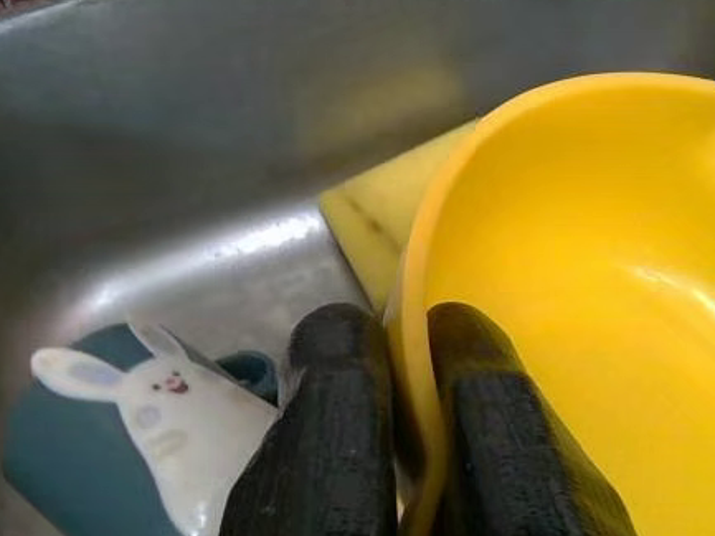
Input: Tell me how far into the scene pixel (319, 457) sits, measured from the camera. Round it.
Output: I'd say 0.06 m.
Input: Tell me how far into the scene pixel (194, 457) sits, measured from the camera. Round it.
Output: I'd say 0.20 m.
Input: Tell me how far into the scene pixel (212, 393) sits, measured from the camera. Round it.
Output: I'd say 0.22 m.
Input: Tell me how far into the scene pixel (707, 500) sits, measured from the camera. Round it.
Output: I'd say 0.13 m.
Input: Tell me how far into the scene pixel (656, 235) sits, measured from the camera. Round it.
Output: I'd say 0.15 m.
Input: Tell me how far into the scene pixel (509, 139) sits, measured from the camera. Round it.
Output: I'd say 0.11 m.
